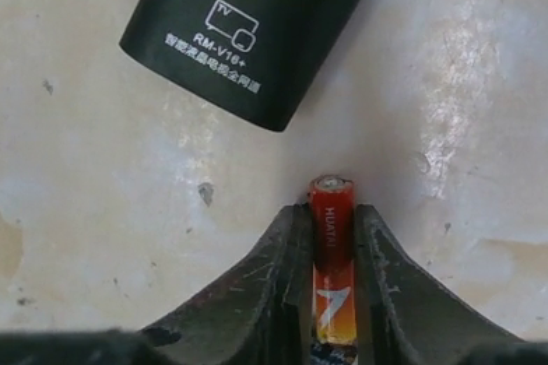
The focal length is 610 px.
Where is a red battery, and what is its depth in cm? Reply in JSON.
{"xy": [332, 192], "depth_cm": 14.2}
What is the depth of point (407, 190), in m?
0.150
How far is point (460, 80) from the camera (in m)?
0.141
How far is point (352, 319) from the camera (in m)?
0.152
